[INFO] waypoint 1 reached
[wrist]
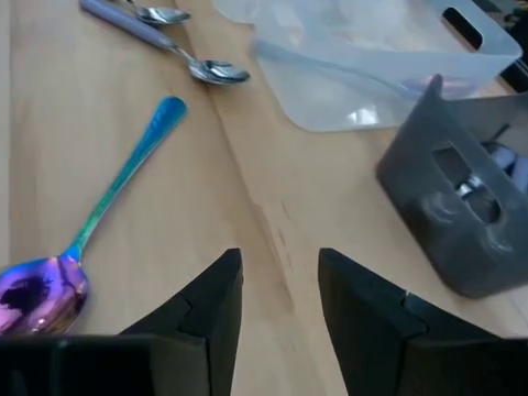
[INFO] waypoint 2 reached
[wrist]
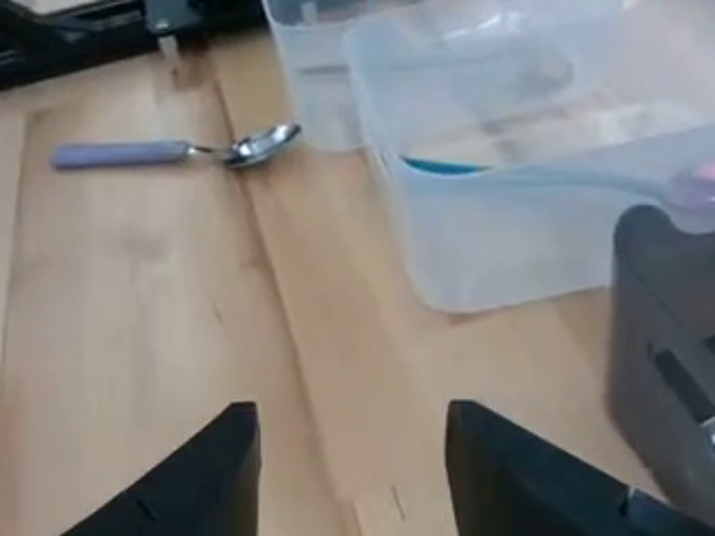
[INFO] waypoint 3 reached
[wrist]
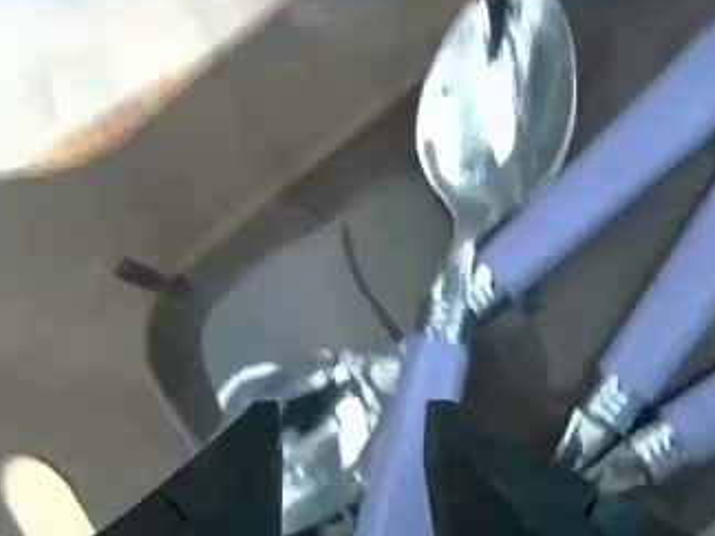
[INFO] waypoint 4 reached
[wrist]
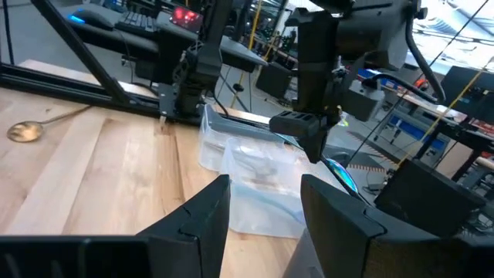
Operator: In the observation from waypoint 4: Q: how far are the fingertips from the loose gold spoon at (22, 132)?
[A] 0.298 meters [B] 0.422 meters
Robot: [B]
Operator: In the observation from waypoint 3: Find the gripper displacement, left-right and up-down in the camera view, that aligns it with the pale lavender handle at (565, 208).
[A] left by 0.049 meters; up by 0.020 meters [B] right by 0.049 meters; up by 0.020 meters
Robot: [B]
